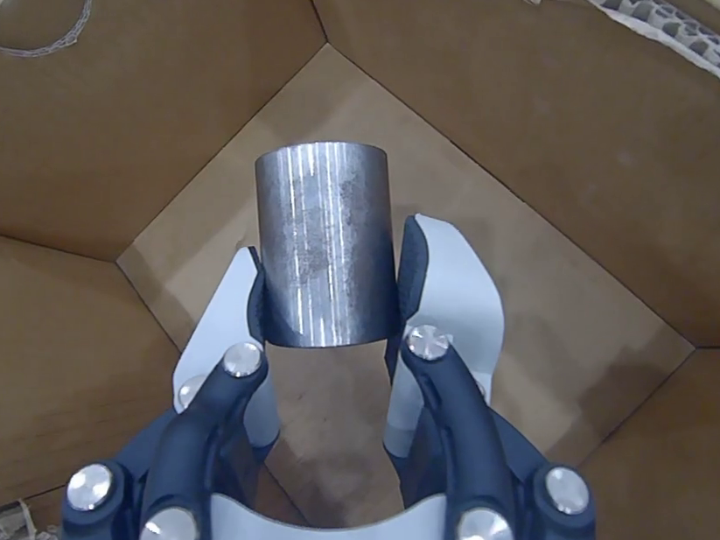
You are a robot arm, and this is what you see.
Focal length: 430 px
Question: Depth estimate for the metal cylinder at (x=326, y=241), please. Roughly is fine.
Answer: 0.11 m

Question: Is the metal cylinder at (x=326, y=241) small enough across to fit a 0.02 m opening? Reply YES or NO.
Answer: NO

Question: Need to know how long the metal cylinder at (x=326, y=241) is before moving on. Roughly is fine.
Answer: 0.05 m

